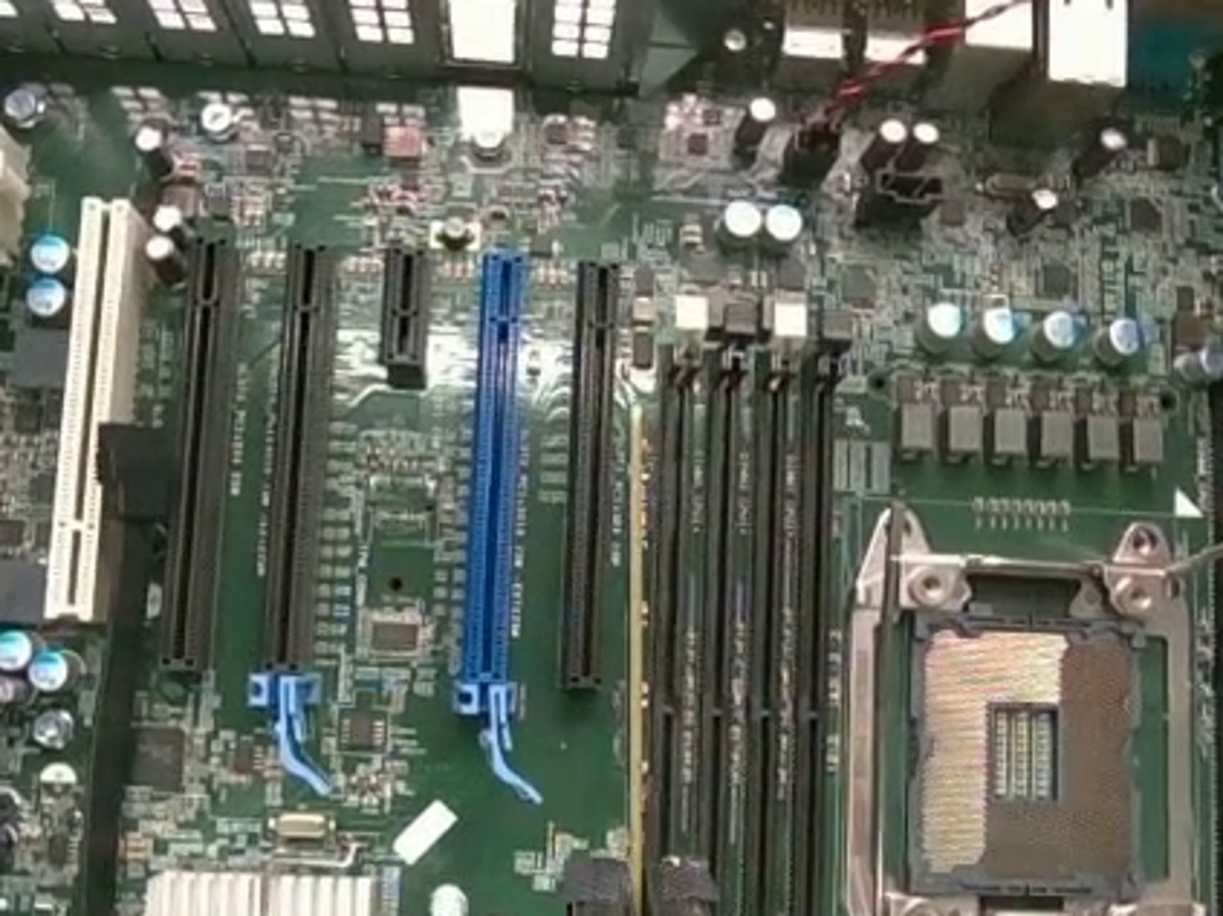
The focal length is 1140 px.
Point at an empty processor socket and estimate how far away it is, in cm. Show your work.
Position in the image: (1027, 746)
Edges: (1024, 890), (1028, 627)
Size in the image = √((1028 − 1024)² + (890 − 627)²) = 263 px
Actual size ≈ 5.6 cm
Distance from the camera = focal length × actual size ÷ size in the image = 1140 × 5.6 ÷ 263 = 24.3 cm
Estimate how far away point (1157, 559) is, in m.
0.250
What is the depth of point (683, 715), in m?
0.239
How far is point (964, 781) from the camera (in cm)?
24.2
